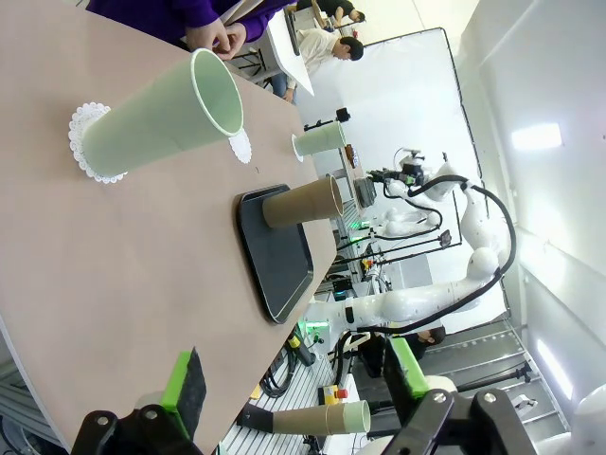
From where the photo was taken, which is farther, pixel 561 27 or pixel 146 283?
pixel 561 27

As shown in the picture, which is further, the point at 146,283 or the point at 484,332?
the point at 484,332

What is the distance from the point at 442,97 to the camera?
3356 millimetres

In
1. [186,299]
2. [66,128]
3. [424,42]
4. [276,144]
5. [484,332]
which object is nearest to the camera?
[66,128]

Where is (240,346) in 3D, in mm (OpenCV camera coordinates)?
(-91, 177, 520)

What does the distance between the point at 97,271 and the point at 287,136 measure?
970 mm

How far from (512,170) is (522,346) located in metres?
2.22

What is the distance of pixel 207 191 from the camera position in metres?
0.55

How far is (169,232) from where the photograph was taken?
0.43 metres

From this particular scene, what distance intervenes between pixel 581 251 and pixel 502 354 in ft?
5.72

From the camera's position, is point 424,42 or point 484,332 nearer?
point 424,42

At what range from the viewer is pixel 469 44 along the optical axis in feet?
11.06

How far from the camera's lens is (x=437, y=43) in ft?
10.48

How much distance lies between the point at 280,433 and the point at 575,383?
3.63 metres

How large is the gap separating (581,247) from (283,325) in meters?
3.12

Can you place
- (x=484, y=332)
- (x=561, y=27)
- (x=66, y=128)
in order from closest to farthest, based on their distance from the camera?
(x=66, y=128) → (x=561, y=27) → (x=484, y=332)

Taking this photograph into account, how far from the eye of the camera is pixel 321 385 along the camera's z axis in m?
1.19

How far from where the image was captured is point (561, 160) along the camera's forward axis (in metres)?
2.46

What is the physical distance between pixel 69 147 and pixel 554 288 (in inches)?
162.88

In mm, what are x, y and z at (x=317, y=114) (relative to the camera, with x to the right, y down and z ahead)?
(216, -1295, 3548)

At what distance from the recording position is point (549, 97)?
7.758 feet

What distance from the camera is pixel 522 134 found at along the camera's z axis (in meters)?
3.08

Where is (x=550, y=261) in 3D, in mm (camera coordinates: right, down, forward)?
(2760, 289, 3031)
